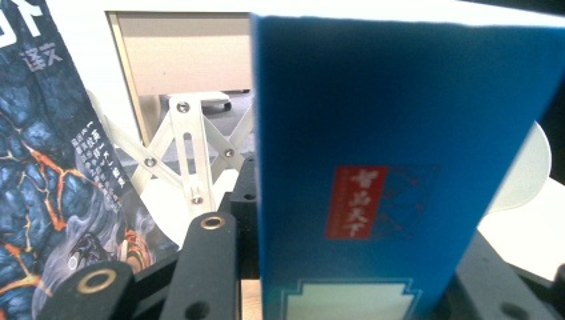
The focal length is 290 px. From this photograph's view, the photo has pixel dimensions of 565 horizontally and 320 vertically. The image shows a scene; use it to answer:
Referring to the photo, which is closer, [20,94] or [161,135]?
[20,94]

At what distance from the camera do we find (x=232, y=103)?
6.865 ft

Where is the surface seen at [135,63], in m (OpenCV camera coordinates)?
(-0.658, -0.430, 1.279)

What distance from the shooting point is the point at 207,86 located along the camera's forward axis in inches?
56.04

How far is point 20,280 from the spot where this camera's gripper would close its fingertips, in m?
0.135

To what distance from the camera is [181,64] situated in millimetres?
1333

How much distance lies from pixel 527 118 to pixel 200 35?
1.410m

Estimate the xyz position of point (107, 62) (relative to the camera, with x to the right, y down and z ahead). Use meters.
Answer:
(-0.760, -0.423, 1.239)

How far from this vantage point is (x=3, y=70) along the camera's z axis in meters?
0.136

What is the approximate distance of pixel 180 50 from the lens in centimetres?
129.3

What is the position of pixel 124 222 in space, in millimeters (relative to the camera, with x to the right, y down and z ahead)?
(-122, 48, 221)

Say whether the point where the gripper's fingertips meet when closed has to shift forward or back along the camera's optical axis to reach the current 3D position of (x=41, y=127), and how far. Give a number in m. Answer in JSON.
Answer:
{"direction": "forward", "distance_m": 0.041}

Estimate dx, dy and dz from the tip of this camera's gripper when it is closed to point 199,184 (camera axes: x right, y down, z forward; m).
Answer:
(-0.089, 0.016, 0.159)

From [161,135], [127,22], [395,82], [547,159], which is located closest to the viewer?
[395,82]

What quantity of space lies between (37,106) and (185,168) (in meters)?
0.122

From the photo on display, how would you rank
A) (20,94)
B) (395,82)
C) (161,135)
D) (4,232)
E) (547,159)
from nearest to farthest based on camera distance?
(395,82)
(4,232)
(20,94)
(547,159)
(161,135)

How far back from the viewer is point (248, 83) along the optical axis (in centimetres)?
146.5

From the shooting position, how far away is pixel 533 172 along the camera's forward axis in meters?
0.188

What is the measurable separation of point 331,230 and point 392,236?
12mm

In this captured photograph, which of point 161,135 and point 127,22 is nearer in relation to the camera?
point 161,135

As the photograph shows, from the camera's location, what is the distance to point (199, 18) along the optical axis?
123.6cm

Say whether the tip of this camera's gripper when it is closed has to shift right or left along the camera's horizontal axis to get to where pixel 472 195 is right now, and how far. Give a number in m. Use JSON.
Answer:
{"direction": "right", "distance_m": 0.022}

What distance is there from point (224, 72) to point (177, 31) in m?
0.268

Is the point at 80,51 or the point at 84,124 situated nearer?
the point at 84,124

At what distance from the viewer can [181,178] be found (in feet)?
0.874

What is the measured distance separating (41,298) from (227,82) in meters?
1.383
